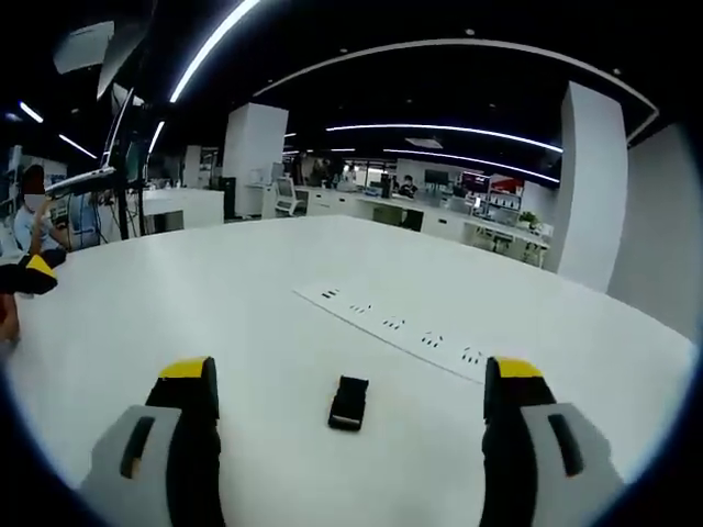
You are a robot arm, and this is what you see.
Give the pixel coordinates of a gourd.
No gourd visible

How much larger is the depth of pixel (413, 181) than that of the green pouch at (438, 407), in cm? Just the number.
Not in frame

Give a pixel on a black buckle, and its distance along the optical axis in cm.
(349, 402), 12.7cm

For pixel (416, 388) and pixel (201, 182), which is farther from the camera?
pixel (201, 182)

